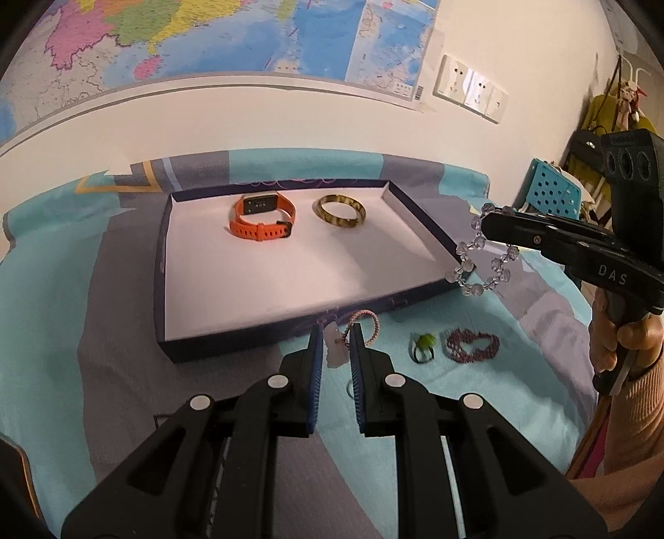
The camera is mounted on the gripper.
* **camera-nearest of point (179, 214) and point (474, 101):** Point (179, 214)
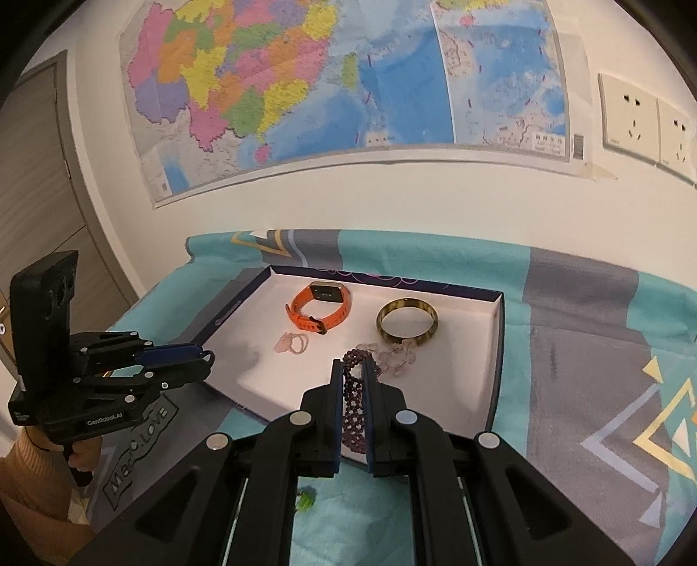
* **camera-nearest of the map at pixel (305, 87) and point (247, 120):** The map at pixel (305, 87)
